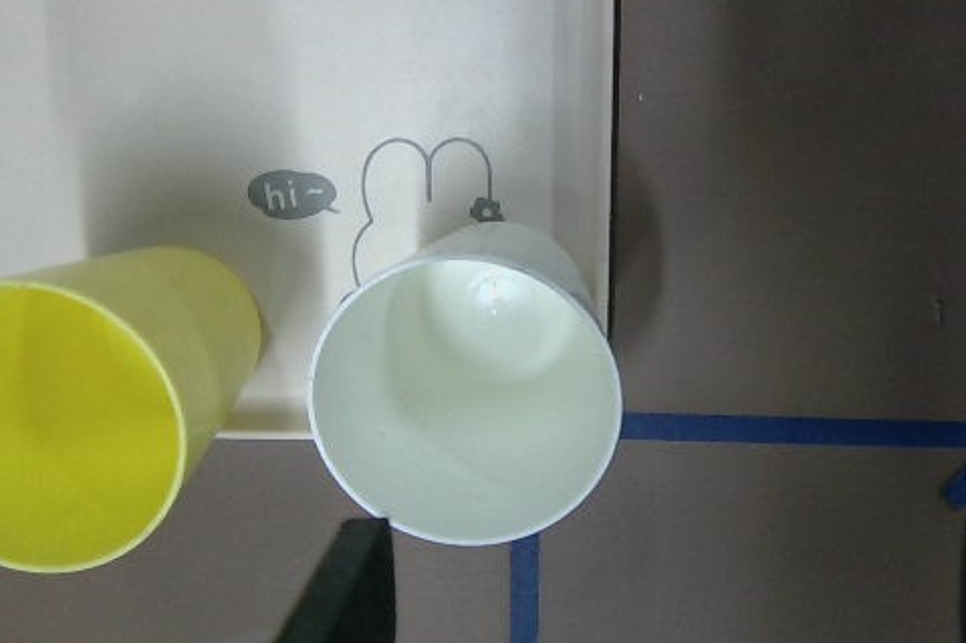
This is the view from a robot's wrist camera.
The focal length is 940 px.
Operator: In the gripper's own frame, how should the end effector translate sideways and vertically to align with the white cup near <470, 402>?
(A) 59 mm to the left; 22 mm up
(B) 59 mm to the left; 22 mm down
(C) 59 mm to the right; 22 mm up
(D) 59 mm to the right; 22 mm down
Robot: (B)
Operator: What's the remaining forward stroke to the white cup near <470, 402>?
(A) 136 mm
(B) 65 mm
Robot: (A)
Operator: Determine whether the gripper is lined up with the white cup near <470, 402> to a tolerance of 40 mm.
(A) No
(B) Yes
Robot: (A)
